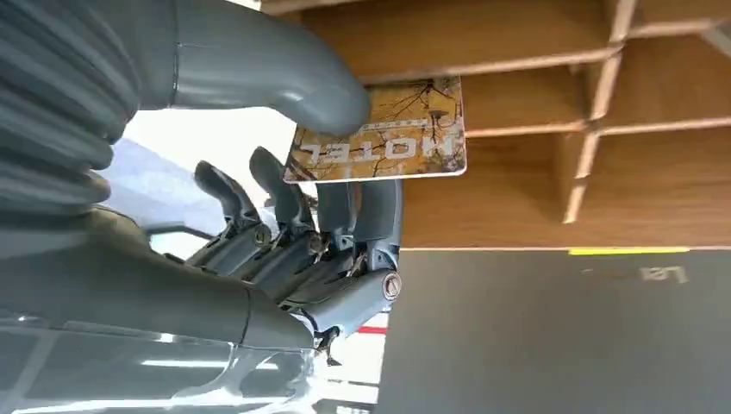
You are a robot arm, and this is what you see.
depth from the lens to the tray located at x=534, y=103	0.14 m
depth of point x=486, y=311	0.29 m
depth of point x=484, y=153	0.19 m
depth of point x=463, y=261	0.32 m
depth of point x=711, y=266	0.25 m
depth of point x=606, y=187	0.17 m
